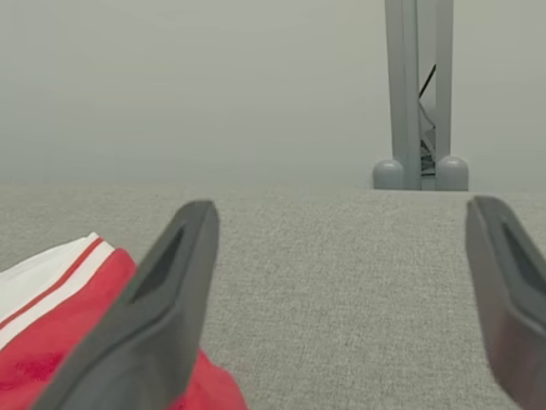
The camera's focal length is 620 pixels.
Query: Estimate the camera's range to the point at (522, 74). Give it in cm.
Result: 65.7 centimeters
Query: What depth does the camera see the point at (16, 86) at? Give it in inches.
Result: 32.1 inches
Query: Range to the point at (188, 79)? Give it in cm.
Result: 75.4 centimeters
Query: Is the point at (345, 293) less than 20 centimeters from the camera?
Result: no
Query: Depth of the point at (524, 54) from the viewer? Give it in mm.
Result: 644 millimeters
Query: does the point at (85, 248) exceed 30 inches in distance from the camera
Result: no
